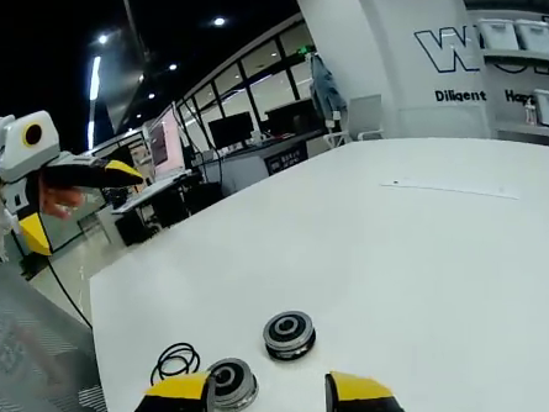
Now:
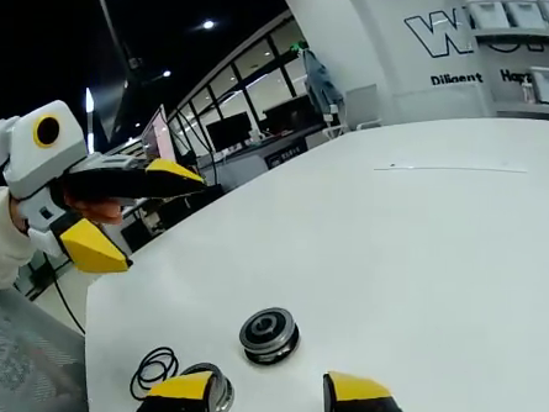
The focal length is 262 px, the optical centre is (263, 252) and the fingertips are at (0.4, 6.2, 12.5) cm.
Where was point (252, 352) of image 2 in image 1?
[274, 349]
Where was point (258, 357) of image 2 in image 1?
[278, 353]
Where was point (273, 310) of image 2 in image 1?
[294, 313]
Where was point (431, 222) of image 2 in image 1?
[430, 242]
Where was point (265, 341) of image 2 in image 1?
[287, 340]
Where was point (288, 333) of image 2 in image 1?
[307, 335]
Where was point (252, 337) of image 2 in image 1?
[275, 335]
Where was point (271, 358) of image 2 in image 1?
[290, 355]
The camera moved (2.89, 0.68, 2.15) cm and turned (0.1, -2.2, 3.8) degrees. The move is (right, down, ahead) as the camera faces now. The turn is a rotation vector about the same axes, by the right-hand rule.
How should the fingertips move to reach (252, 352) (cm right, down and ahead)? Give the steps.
In image 1: (274, 349)
Lens distortion: small
Corrected for the turn = (274, 349) rotated by (-0.1, 2.2, -3.8) degrees = (291, 349)
Disparity in x = 291 - 252 = 39 px
Pixels from centre = 291 - 263 = 28 px
Depth = (focal length * move right - pixels from centre * move ahead) / disparity = (262 * 2.89 - 28 * 2.15) / 39 = (757.18 - 60.2) / 39 = 696.98 / 39 = 17.9 cm
Right of the camera: about -0.8 cm
Down from the camera: about 7.2 cm
Offset = (right, down, depth) - fingertips = (-0.8, 7.2, 17.9) - (0.4, 6.2, 12.5) = (-1.2, 1.0, 5.4) cm
If I closed now, would that point be between the fingertips? no
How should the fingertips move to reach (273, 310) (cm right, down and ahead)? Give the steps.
In image 1: (294, 313)
Lens distortion: small
Corrected for the turn = (294, 313) rotated by (-0.1, 2.2, -3.8) degrees = (308, 311)
Disparity in x = 308 - 273 = 35 px
Pixels from centre = 308 - 263 = 45 px
Depth = (focal length * move right - pixels from centre * move ahead) / disparity = (262 * 2.89 - 45 * 2.15) / 35 = (757.18 - 96.75) / 35 = 660.43 / 35 = 18.9 cm
Right of the camera = (x - centre x) * depth / focal length = (273 - 263) * 18.9 / 262 = 0.7 cm
Down from the camera = (y - centre y) * depth / focal length = (310 - 252) * 18.9 / 262 = 4.2 cm
Offset = (right, down, depth) - fingertips = (0.7, 4.2, 18.9) - (0.4, 6.2, 12.5) = (0.3, -2.0, 6.4) cm
If I closed now, would that point be between the fingertips? no
